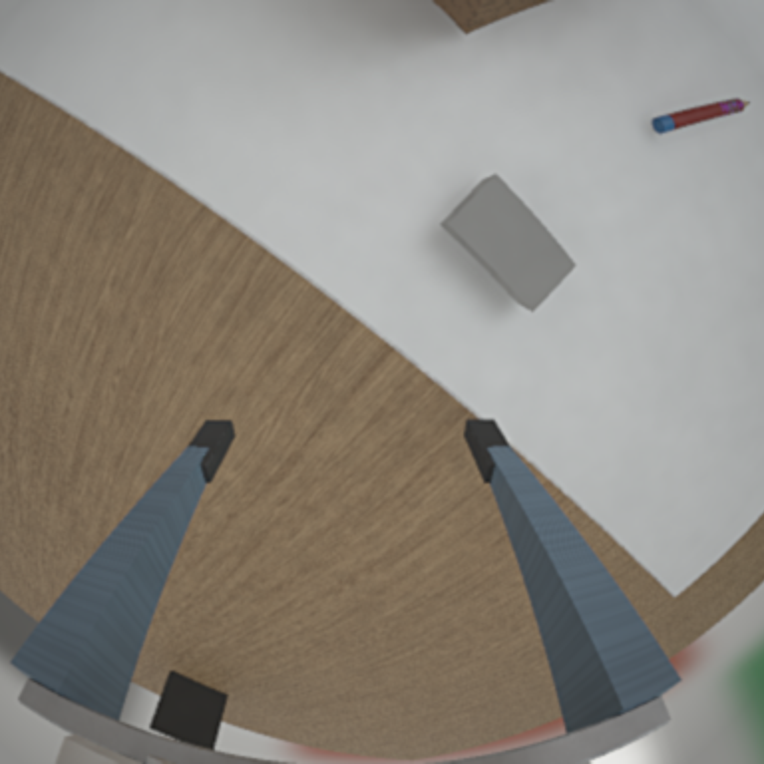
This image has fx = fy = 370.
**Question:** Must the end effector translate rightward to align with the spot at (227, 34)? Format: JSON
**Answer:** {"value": false}

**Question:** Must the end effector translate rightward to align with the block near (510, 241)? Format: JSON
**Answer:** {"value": true}

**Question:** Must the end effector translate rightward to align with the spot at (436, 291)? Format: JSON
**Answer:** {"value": true}

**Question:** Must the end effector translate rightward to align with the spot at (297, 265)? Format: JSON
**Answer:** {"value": false}

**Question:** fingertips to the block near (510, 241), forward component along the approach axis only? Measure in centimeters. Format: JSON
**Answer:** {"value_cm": 2.2}

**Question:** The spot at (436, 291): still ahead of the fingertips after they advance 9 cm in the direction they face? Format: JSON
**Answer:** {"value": false}

